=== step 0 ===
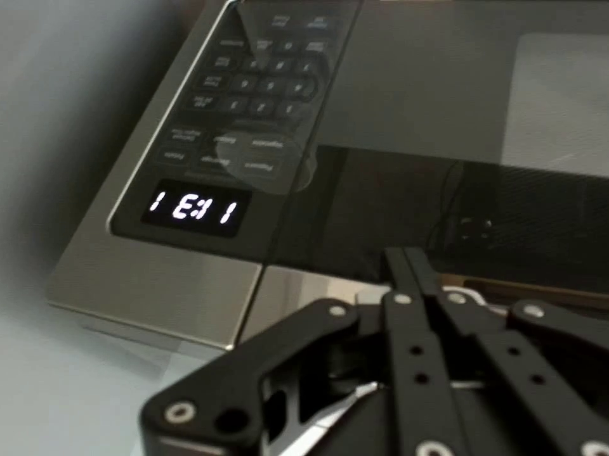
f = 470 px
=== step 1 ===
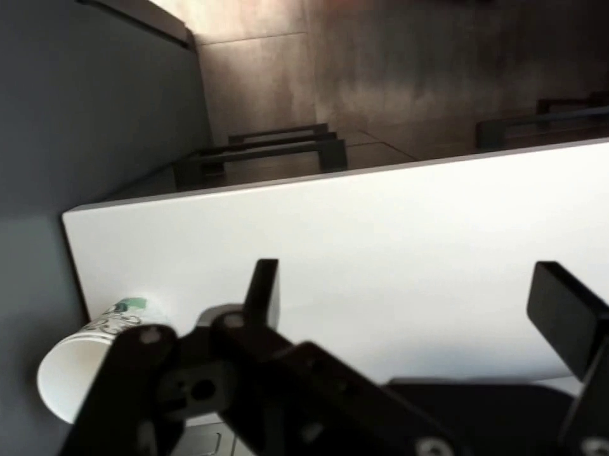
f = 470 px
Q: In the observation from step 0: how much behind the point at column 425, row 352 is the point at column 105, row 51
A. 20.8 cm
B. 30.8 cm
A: A.
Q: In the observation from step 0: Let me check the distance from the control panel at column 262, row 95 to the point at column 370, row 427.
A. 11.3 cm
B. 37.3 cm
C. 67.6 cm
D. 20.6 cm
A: D.
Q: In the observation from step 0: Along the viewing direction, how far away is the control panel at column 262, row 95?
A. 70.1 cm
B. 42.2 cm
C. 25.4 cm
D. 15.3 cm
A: C.
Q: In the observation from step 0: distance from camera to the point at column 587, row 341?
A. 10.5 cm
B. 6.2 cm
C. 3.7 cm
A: A.
